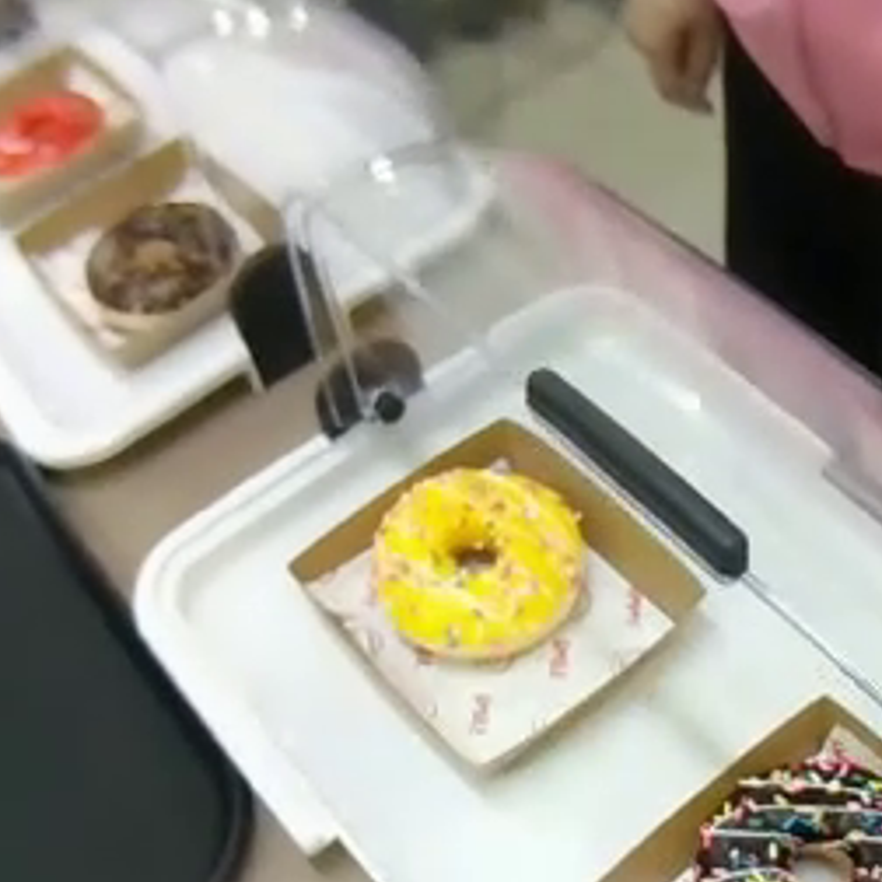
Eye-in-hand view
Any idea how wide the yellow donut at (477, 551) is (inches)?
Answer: 4
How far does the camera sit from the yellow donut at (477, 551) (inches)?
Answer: 22
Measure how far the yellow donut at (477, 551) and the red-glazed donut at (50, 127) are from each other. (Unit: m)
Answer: 0.51
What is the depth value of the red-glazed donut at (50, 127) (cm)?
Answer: 79
